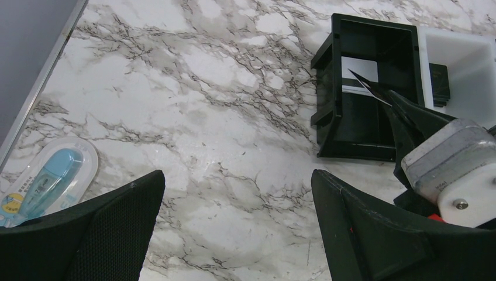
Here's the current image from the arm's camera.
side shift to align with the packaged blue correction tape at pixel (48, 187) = 9 in to the left
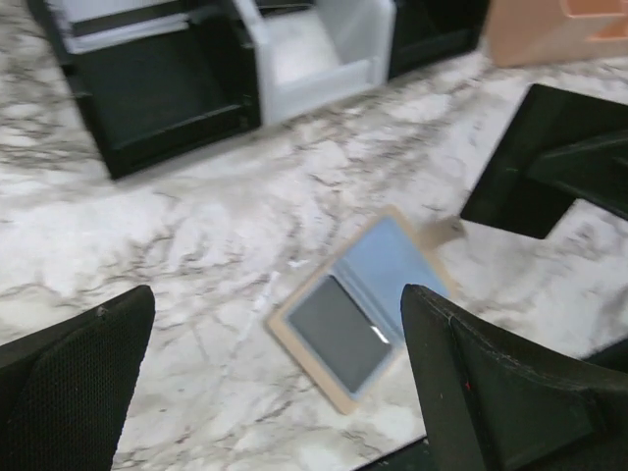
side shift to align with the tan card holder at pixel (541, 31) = 10 in to the right
